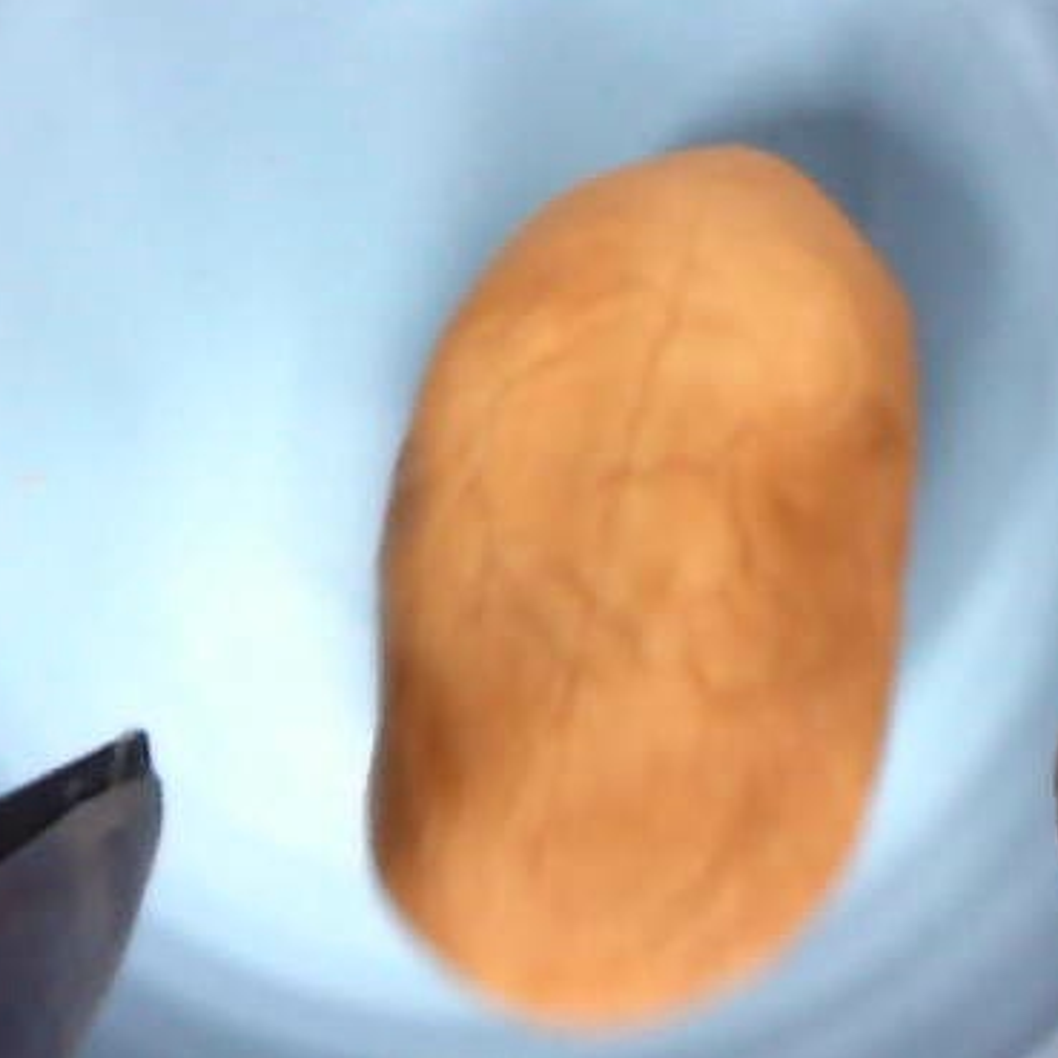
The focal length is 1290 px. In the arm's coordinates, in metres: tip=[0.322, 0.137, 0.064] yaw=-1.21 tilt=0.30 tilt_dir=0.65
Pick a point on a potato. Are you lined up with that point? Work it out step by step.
Potato: pixel (655, 580)
Spot straight below the gripper: (629, 827)
Gap right in the image ≈ 0.003 m
Gap up in the image ≈ 0.025 m
Image right, in the arm's axes = (cos(yaw), sin(yaw)) = (cos(-1.21), sin(-1.21)) = (0.353, -0.936)
Image up, in the arm's axes = (-sin(yaw), cos(yaw)) = (0.936, 0.353)
Move = gap right · image right + gap up · image up = 0.003 · (0.353, -0.936) + 0.025 · (0.936, 0.353) = (0.024, 0.006) m
Target = tip + move = (0.322, 0.137) + (0.024, 0.006) = (0.346, 0.143) m
Length of the move = √(0.024² + 0.006²) = 0.025 m
Lined up (within 0.02 m)? 0.025 ≥ 0.02, so no
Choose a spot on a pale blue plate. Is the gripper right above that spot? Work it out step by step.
Pale blue plate: pixel (24, 265)
Spot straight below the gripper: (629, 827)
Gap right in the image ≈ -0.079 m
Gap up in the image ≈ 0.057 m
Image right, in the arm's axes = (cos(yaw), sin(yaw)) = (cos(-1.21), sin(-1.21)) = (0.353, -0.936)
Image up, in the arm's axes = (-sin(yaw), cos(yaw)) = (0.936, 0.353)
Move = gap right · image right + gap up · image up = -0.079 · (0.353, -0.936) + 0.057 · (0.936, 0.353) = (0.025, 0.094) m
Target = tip + move = (0.322, 0.137) + (0.025, 0.094) = (0.347, 0.231) m
Length of the move = √(0.025² + 0.094²) = 0.097 m
Lined up (within 0.02 m)? 0.097 ≥ 0.02, so no
